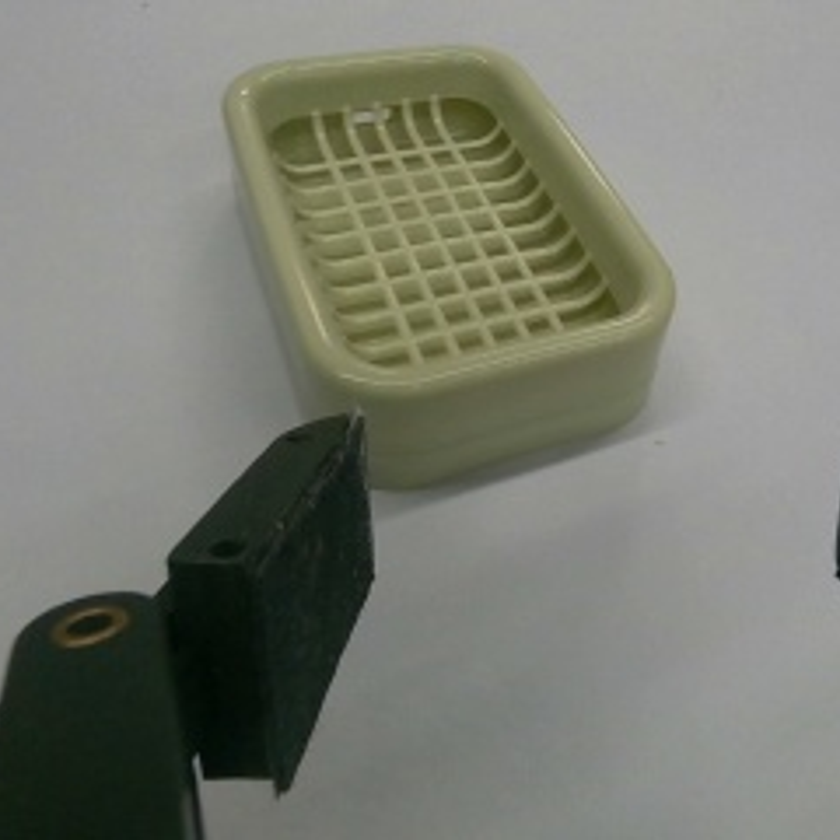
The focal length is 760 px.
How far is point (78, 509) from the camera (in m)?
0.16
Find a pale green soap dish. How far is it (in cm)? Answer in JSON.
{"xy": [470, 285], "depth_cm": 19.2}
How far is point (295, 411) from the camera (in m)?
0.18
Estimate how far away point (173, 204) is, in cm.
21.5
